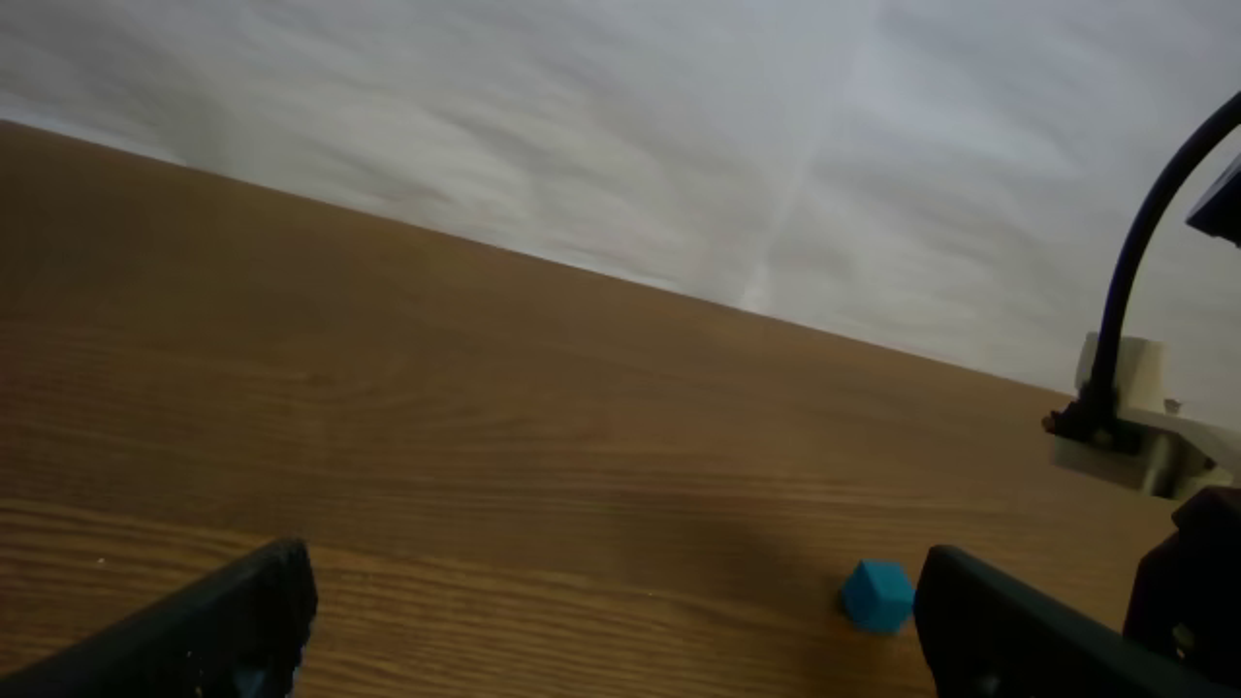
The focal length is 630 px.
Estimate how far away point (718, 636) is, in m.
0.308
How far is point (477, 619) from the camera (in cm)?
27.7
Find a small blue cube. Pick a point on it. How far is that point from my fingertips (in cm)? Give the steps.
Where the fingertips would meet: at (608, 583), depth ~ 9.6 cm
Small blue cube: at (877, 594), depth ~ 33.5 cm
Forward = object depth - fingertip depth = 33.5 - 9.6 = 23.9 cm
Right of the fingertips ~ 14.5 cm
Down from the fingertips ~ 9.5 cm
Distance = sqrt(forward**2 + right**2 + down**2) = sqrt(23.9**2 + 14.5**2 + 9.5**2) = 29.5 cm
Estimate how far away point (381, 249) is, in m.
0.541
